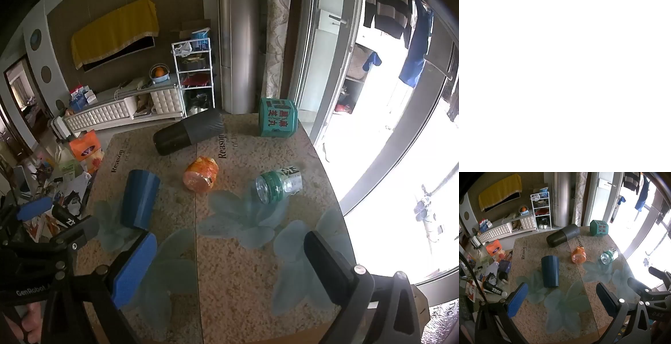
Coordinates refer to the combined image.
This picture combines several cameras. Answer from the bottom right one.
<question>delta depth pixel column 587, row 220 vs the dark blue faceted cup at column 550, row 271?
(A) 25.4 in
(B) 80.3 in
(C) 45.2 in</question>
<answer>C</answer>
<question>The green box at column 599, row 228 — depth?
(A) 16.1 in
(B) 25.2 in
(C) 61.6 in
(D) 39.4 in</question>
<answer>A</answer>
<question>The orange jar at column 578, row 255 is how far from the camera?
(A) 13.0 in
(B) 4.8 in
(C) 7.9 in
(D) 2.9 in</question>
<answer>A</answer>
